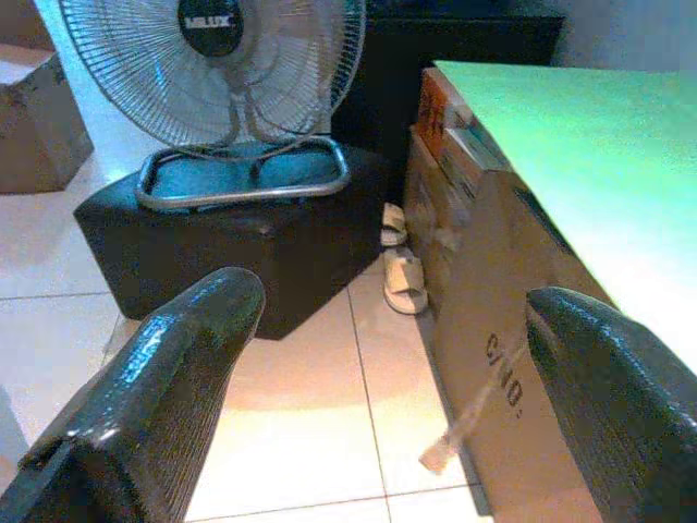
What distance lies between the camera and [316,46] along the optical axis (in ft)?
2.37

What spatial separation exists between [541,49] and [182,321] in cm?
115.6

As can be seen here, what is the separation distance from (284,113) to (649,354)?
0.81m

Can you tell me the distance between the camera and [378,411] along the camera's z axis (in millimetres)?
842

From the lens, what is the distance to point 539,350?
96 mm

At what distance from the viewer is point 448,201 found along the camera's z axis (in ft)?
2.84

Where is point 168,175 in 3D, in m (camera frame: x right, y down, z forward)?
(-0.346, -0.165, 0.830)

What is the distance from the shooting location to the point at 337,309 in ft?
3.33

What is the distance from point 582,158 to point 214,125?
59.8 cm

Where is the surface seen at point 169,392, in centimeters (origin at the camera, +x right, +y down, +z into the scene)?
(-2.6, 1.8, 6.4)

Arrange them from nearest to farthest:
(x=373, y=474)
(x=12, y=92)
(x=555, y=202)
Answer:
(x=555, y=202) < (x=373, y=474) < (x=12, y=92)

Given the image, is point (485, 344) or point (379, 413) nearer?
point (485, 344)

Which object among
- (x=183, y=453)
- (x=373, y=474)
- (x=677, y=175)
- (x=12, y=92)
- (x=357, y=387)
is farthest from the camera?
(x=12, y=92)

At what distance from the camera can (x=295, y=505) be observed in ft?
2.35

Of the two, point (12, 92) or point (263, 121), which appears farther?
point (12, 92)

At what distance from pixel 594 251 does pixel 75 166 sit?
1.49m

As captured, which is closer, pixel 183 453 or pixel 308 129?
pixel 183 453

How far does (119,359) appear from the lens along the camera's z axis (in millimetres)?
66

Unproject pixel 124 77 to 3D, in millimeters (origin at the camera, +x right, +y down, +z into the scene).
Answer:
(-354, -290, 685)

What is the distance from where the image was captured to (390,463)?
0.77 m

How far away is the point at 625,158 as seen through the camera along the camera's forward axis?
19.15 inches

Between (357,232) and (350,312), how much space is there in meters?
0.18

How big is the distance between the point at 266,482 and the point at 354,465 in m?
0.15
